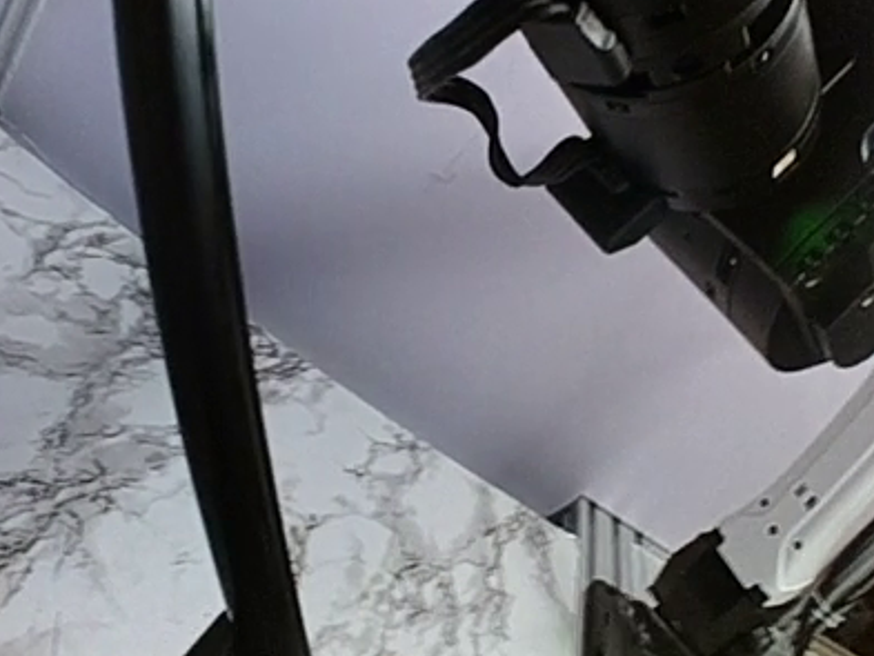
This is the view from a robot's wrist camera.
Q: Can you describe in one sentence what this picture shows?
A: A close view of black robotic equipment with a green glow and a curved black tube, in front of a plain pale surface and a white marble-patterned one.
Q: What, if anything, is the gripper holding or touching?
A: No object can be seen held in a gripper here.
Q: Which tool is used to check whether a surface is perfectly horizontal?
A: A spirit level
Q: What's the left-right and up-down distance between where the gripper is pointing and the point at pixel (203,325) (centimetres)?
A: left: 2.0 centimetres and up: 5.5 centimetres
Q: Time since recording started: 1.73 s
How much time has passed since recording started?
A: 1.73 seconds
